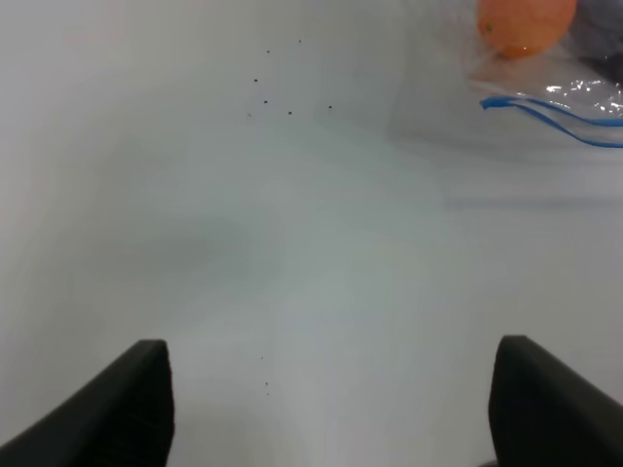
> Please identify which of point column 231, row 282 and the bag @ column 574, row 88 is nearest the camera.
The closer one is point column 231, row 282.
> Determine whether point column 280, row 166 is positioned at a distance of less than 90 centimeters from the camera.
Yes
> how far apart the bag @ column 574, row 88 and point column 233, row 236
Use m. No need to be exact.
Estimated: 0.31 meters.
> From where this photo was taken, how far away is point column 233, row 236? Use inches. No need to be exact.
I'd say 17 inches.
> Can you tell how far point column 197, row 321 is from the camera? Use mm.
It's about 416 millimeters away.
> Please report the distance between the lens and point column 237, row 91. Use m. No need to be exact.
Roughly 0.48 meters.
